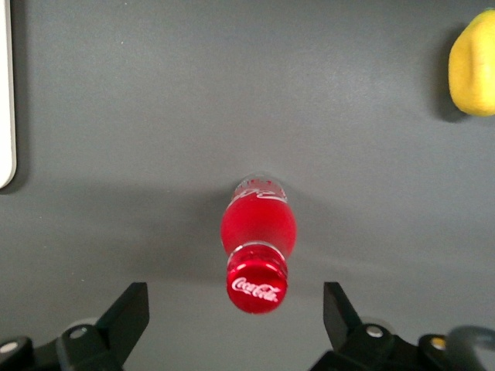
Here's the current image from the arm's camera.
- From this view, does the cap near (257, 266) appear wider than 1 cm? (yes/no)
= yes
- With respect to the cap near (257, 266), what is the relative position of the bottle near (258, 228) along the camera's left/right, up/down and forward/back axes? Measure in centimetres. Positive means right and down and forward.
= [0.1, -1.1, 3.3]
